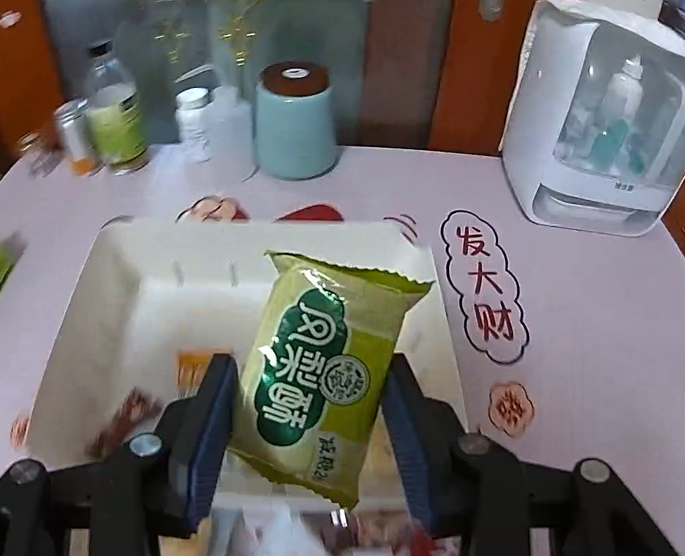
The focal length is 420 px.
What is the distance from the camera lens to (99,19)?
44.8cm

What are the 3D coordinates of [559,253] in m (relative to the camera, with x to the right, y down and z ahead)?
(0.284, -0.028, 0.498)

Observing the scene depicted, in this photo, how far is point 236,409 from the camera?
0.103 meters

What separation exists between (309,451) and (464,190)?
1.703ft

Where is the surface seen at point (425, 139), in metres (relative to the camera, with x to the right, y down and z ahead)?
(0.137, -0.223, 0.646)

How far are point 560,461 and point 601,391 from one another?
0.099 m

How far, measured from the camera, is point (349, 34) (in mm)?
517

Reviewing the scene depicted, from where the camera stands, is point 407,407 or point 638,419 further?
point 638,419

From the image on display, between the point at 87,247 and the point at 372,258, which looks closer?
the point at 372,258

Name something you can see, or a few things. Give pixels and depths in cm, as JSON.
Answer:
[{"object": "green pineapple-cake packet", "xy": [328, 366], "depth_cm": 10.5}]

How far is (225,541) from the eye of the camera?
259mm

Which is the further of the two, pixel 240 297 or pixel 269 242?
pixel 240 297

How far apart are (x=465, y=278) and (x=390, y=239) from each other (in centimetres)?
12.1

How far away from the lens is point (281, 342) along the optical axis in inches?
4.16

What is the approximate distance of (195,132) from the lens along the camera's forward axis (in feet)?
1.707

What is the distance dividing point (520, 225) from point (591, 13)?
0.290m

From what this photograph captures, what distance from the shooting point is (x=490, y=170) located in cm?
59.6

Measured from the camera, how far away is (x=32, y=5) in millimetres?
380
